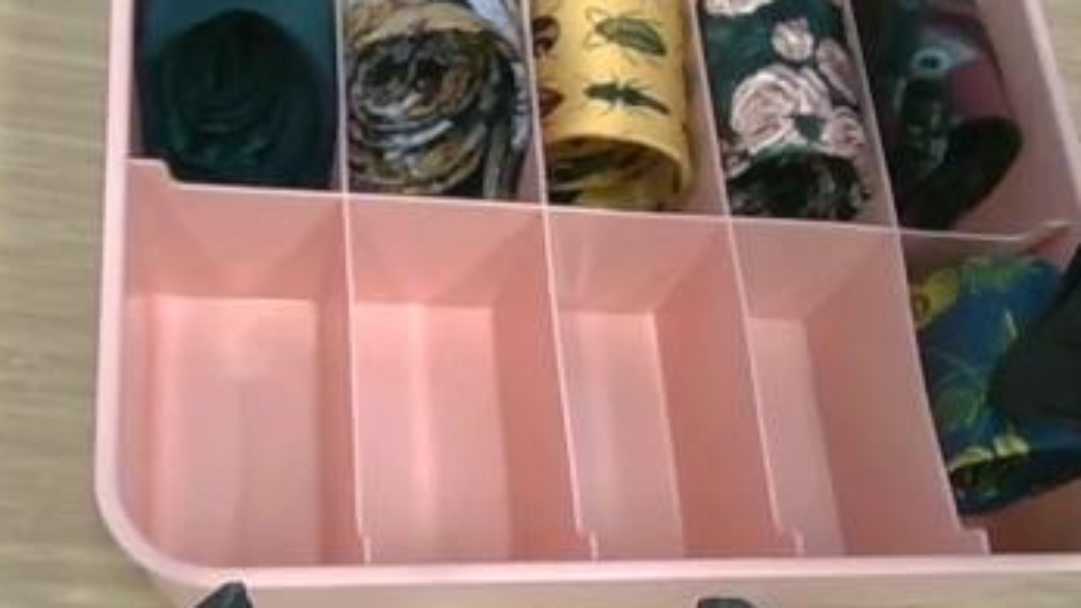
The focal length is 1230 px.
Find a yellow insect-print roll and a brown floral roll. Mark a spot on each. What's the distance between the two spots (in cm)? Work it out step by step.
Yellow insect-print roll: pixel (609, 63), depth ≈ 37.7 cm
Brown floral roll: pixel (431, 32), depth ≈ 36.0 cm
Offset across the image ≈ 5.4 cm
Depth offset = 37.7 − 36.0 = 1.7 cm
Total distance = √(offset across the image² + depth offset²) = √(5.4² + 1.7²) = 5.7 cm
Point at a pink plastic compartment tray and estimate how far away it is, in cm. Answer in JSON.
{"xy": [633, 578], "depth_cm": 31.9}
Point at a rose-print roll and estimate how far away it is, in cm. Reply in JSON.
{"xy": [789, 79], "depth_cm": 37.7}
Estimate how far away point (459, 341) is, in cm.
41.6
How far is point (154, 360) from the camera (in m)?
0.389
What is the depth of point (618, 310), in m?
0.427
